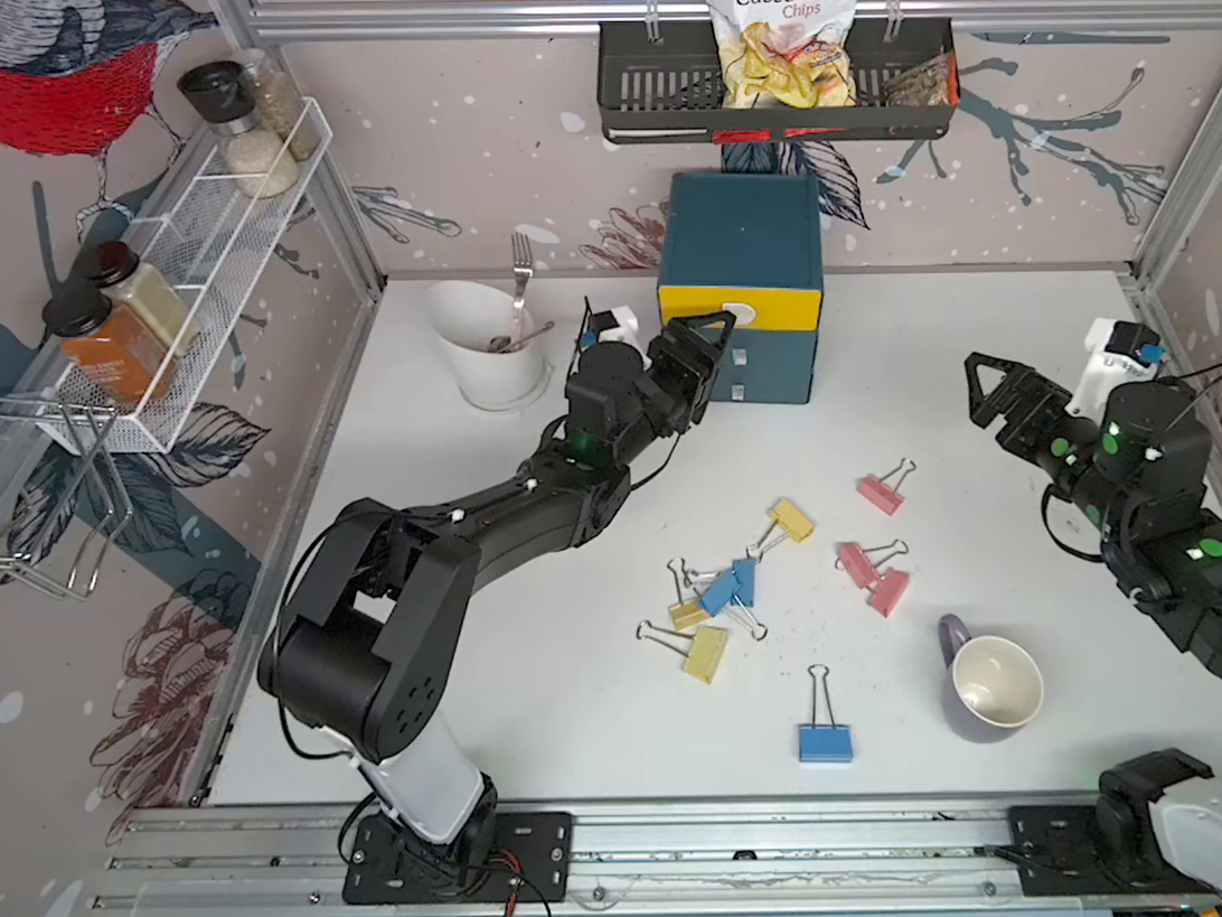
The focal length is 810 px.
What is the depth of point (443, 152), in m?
1.120
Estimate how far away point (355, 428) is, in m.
1.065
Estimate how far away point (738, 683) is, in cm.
85.5
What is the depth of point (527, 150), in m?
1.134
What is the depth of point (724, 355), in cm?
79.4
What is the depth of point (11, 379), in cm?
65.5
